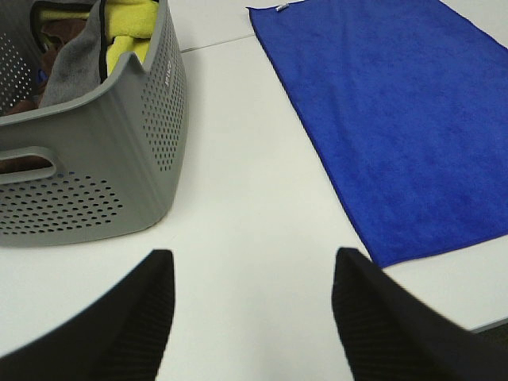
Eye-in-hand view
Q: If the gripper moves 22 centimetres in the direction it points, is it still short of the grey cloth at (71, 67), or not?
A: Yes.
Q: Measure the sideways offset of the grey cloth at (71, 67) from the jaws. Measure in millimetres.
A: About 214 millimetres to the left, I think.
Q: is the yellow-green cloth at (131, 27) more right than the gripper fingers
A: No.
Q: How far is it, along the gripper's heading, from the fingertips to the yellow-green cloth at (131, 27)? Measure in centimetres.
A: Still 41.7 centimetres.
